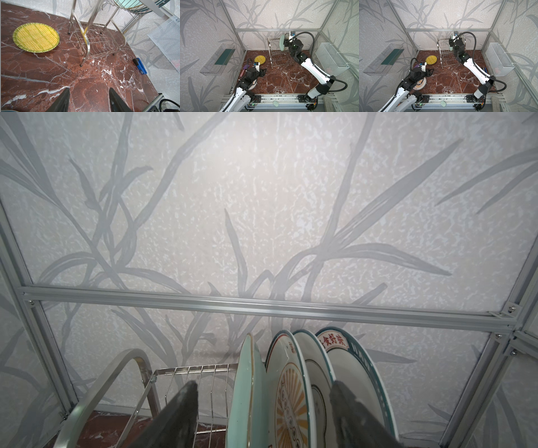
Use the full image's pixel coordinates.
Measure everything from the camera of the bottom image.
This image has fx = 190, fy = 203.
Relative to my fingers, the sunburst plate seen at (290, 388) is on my right.
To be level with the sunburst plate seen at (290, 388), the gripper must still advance 10 centimeters.
